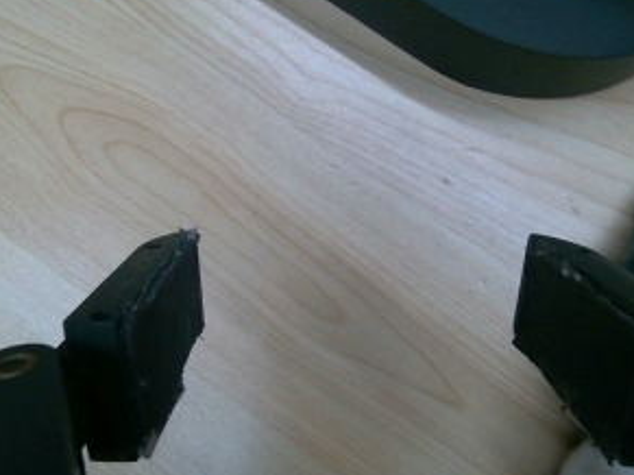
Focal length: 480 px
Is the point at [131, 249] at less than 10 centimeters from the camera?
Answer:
No.
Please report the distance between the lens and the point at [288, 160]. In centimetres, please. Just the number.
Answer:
16.9
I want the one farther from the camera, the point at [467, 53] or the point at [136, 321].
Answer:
point at [467, 53]
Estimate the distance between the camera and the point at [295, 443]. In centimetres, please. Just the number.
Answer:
15.4
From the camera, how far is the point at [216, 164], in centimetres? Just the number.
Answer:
16.9
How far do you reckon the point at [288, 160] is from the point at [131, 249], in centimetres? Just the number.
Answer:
6.3
